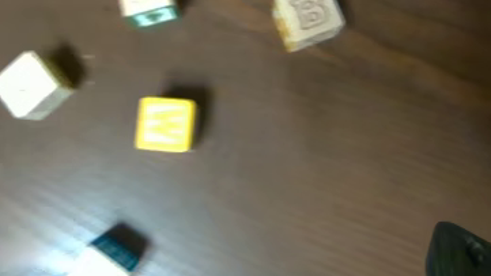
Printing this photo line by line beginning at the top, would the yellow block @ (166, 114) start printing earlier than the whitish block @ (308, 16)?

No.

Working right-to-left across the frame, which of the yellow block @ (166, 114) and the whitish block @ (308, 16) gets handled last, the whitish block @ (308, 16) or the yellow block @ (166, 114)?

The yellow block.

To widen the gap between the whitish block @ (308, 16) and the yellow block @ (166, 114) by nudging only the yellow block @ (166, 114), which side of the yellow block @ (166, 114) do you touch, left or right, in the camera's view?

Right.

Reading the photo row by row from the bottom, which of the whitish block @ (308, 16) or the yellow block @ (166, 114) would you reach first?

The yellow block.

